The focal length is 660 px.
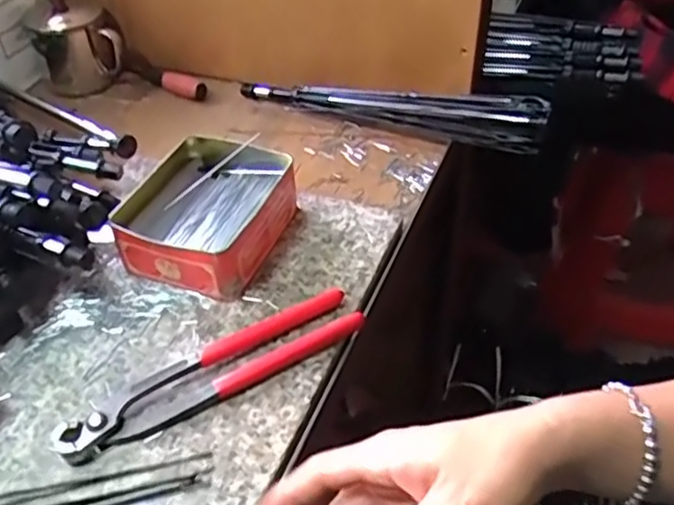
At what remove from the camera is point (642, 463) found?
0.34 metres

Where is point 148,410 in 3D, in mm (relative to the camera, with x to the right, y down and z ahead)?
(-114, 96, 402)

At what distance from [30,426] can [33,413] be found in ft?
0.03

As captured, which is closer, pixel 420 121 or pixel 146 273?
pixel 146 273

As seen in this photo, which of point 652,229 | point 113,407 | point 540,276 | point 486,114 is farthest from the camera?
point 540,276

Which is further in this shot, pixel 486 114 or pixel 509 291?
pixel 509 291

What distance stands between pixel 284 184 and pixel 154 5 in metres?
0.33

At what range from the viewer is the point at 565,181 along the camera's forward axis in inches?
51.09

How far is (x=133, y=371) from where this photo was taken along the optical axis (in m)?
0.43

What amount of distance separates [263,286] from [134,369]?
0.11m

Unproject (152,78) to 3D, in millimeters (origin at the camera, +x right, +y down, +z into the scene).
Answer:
(-209, -197, 752)

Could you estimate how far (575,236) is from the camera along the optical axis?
1446 mm

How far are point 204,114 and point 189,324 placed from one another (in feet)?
1.02

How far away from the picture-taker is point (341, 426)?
1.08m

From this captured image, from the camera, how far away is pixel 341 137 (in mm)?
638

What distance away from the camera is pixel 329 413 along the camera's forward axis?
3.550 ft

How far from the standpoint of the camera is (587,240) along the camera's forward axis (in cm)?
143.5

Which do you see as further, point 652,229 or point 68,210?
point 652,229

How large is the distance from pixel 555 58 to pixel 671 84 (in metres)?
0.39

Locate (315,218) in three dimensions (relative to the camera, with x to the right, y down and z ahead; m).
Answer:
(-0.017, -0.027, 0.532)

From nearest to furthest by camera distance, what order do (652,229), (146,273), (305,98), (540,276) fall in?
(146,273), (305,98), (652,229), (540,276)

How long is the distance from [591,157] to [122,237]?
3.156ft

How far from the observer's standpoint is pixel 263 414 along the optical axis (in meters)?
0.40
